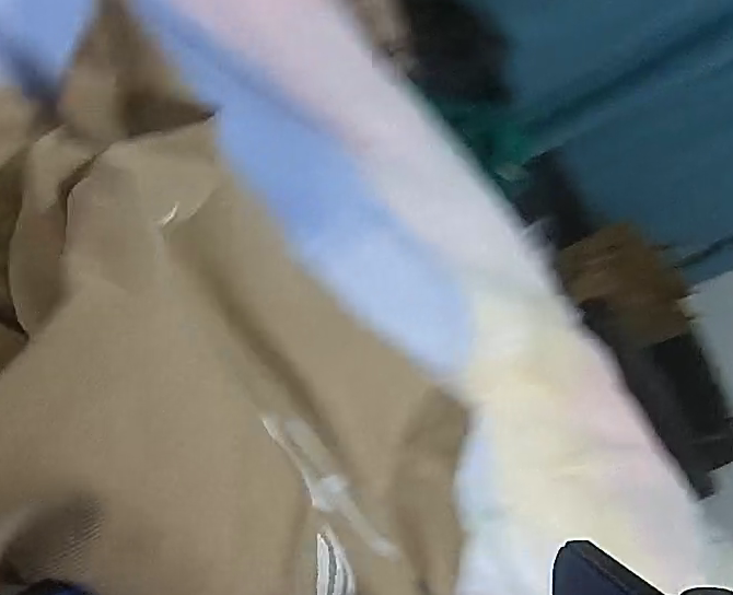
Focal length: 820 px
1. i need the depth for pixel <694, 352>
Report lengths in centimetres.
188.7 centimetres
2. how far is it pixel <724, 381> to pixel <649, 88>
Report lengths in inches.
32.3 inches
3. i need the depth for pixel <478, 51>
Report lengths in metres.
1.537 metres
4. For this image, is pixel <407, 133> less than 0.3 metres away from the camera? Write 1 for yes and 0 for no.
0
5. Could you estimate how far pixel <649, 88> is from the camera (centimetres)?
180.2 centimetres
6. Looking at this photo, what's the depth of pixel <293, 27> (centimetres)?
56.8 centimetres
